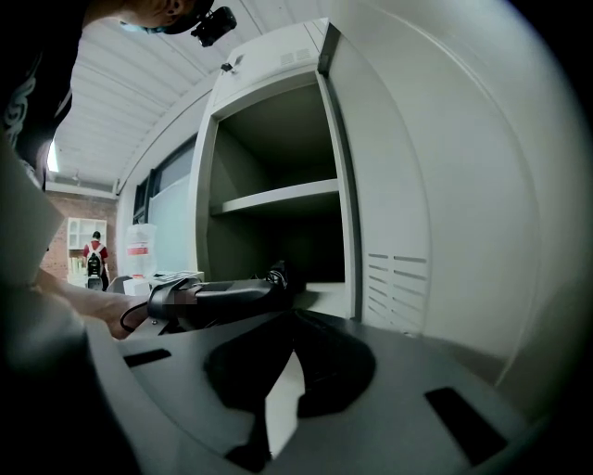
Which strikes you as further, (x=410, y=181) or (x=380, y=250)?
(x=380, y=250)

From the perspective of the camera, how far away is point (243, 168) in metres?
0.368

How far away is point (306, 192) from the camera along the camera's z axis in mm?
212

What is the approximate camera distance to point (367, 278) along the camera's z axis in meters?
0.136

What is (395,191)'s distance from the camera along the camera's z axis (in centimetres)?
8.7

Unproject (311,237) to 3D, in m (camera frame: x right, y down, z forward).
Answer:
(0.058, 0.003, 0.549)

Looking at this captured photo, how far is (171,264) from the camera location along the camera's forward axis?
1.481 meters

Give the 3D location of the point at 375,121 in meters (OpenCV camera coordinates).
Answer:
(0.067, -0.099, 0.089)

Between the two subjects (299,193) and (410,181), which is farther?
(299,193)

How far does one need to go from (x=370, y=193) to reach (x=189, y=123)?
2.347 metres

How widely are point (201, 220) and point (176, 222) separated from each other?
1828 mm

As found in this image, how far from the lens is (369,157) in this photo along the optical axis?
0.372 ft

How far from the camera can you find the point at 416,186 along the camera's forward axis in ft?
0.216

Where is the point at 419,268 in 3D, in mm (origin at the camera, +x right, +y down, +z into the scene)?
(73, 19, 67)

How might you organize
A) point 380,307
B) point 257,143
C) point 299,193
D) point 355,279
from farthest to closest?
point 257,143 → point 299,193 → point 355,279 → point 380,307

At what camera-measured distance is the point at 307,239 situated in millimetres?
554

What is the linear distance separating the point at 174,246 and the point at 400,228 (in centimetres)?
213.0

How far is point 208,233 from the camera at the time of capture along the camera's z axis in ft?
0.789

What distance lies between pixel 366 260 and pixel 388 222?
2.08 inches

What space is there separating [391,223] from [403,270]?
1.43 inches

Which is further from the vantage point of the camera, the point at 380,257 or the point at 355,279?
the point at 355,279

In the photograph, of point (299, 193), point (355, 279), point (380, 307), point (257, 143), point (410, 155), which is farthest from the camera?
point (257, 143)

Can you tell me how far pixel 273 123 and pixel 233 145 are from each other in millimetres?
119
